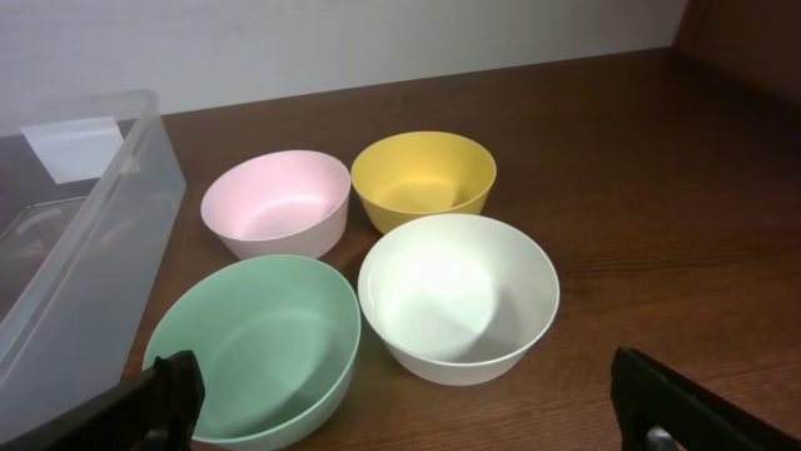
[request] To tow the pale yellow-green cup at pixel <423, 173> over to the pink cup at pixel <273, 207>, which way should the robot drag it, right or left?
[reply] Left.
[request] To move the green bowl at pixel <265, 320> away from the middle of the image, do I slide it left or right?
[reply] Left.
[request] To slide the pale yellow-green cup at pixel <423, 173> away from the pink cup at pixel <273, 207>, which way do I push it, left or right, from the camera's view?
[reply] Right.
